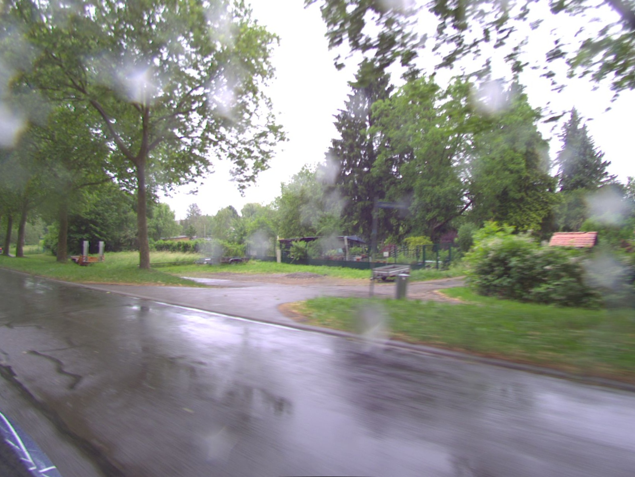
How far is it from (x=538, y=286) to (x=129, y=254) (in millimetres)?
45936

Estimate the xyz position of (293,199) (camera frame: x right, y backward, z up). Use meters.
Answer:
(-3.07, -50.22, 4.76)

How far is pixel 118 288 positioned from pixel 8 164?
2205 cm

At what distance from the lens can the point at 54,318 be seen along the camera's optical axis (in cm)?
812

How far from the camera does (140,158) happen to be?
19450 mm

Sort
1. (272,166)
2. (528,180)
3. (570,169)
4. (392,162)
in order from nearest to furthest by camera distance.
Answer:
(272,166), (528,180), (392,162), (570,169)

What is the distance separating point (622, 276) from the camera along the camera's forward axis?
12.1 metres

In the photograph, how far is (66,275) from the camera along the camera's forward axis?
17.5 meters

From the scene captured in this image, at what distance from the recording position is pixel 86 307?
9446mm

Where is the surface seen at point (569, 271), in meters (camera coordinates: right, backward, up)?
(8.53, -13.17, -1.07)

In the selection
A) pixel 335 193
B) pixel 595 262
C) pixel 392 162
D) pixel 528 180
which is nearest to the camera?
pixel 595 262

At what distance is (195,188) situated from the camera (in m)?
18.0

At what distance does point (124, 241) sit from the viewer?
55.4 metres

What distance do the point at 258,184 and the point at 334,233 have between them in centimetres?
1338

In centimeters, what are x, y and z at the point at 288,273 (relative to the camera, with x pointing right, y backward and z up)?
(-212, -2896, -246)

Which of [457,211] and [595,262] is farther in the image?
[457,211]

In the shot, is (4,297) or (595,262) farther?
(595,262)

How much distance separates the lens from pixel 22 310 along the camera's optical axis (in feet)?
30.4

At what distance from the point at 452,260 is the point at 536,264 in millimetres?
13561

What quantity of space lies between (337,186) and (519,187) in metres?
18.2

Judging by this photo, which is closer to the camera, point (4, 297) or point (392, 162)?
point (4, 297)

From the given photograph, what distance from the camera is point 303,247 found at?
114 ft

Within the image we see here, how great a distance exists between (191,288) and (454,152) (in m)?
30.5
